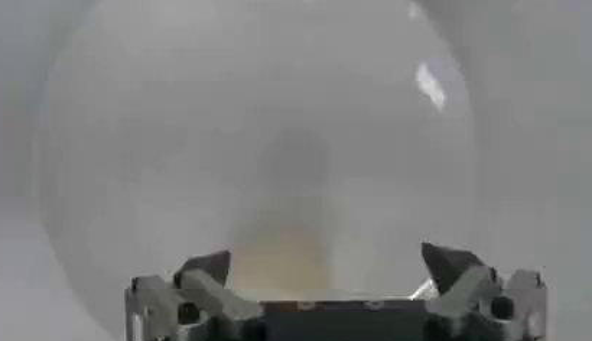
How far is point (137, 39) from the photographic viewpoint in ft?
1.011

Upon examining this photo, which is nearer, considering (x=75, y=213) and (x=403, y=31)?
(x=75, y=213)

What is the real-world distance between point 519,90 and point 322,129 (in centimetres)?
18.1

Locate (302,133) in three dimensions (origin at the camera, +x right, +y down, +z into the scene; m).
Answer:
(0.005, -0.027, 0.348)

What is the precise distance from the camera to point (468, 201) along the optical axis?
38.1 centimetres

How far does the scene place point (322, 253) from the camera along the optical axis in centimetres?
35.8

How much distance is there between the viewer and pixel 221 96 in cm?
33.2

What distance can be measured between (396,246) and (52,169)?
251 mm

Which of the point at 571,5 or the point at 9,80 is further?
the point at 571,5

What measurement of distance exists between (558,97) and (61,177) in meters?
0.401

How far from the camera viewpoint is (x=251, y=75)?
1.102 ft

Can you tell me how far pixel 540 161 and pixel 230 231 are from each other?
27.4 cm

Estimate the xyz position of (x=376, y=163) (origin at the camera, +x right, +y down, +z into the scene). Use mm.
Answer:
(62, -5, 364)

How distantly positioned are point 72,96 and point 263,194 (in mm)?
142

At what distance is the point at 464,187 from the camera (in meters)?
0.378

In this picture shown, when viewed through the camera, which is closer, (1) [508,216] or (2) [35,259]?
(2) [35,259]

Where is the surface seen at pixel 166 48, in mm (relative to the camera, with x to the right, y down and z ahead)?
(-87, -83, 316)

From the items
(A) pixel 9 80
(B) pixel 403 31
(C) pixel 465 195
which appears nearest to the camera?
(A) pixel 9 80

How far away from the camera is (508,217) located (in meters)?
0.400

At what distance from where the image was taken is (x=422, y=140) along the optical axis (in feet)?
1.206

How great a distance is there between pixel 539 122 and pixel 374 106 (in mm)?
159

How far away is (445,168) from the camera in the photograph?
0.373 meters

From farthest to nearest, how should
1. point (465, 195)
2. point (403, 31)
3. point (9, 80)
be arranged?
point (465, 195)
point (403, 31)
point (9, 80)
